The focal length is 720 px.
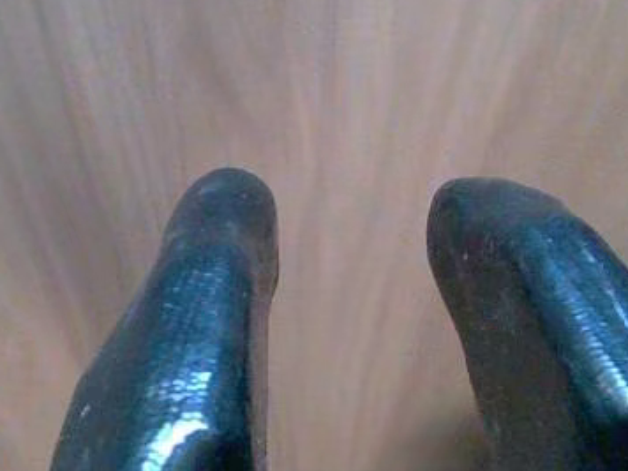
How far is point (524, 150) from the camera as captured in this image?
1.061 feet

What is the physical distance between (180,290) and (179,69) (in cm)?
23.0

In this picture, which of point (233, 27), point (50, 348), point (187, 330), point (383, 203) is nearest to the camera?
point (187, 330)

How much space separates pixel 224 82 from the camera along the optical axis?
285mm

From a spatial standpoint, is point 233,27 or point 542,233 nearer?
point 542,233

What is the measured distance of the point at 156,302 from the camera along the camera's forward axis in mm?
63

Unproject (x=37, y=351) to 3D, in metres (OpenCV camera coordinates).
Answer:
(-0.181, 0.076, 0.462)

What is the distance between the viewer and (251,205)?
0.282 ft

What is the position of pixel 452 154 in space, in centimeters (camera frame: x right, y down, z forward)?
(6.2, -3.7, 32.4)

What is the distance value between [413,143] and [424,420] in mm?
308

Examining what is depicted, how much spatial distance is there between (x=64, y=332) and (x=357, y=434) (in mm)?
256

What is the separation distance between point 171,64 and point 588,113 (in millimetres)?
176

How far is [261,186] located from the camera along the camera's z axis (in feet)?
0.32

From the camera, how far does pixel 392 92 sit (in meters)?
0.29

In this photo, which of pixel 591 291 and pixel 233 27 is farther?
pixel 233 27

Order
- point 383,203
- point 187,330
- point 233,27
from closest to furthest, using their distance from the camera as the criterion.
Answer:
point 187,330
point 233,27
point 383,203

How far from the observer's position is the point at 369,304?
0.42 metres

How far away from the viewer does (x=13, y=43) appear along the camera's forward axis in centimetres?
26.6

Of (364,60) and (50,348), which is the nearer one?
(364,60)

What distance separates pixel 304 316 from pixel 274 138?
151 mm

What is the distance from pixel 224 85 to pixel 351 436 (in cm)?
37.9

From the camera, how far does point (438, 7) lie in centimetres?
26.1

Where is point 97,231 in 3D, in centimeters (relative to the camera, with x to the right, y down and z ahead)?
(-11.2, -0.2, 36.3)
